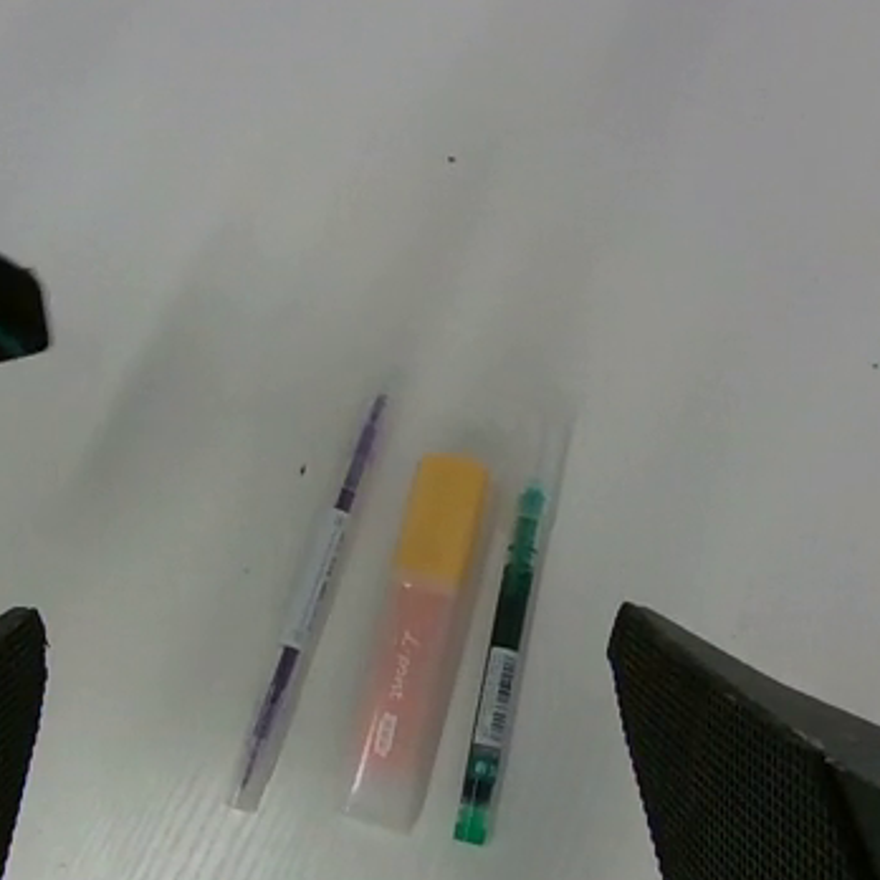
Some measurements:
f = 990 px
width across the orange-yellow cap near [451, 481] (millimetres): 22
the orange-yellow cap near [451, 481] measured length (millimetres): 41
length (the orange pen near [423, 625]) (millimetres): 118
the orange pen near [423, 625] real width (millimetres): 25
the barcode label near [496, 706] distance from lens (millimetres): 301
